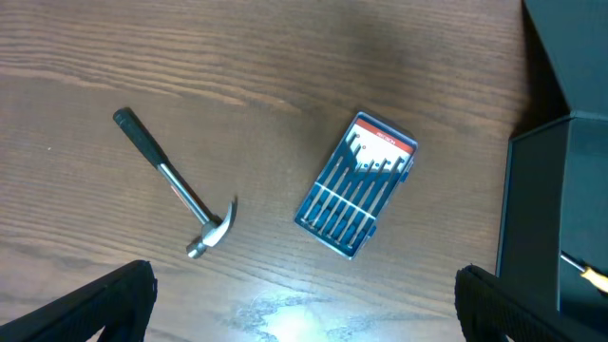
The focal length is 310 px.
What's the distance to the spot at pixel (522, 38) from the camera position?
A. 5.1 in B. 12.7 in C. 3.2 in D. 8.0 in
B
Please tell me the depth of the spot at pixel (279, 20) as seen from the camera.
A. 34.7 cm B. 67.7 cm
A
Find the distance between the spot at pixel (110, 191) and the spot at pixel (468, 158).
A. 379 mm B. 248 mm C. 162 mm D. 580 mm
A
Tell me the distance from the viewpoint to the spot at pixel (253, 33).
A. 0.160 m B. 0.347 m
B
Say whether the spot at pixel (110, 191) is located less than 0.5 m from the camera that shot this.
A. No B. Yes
B
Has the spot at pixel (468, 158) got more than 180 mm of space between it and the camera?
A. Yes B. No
A
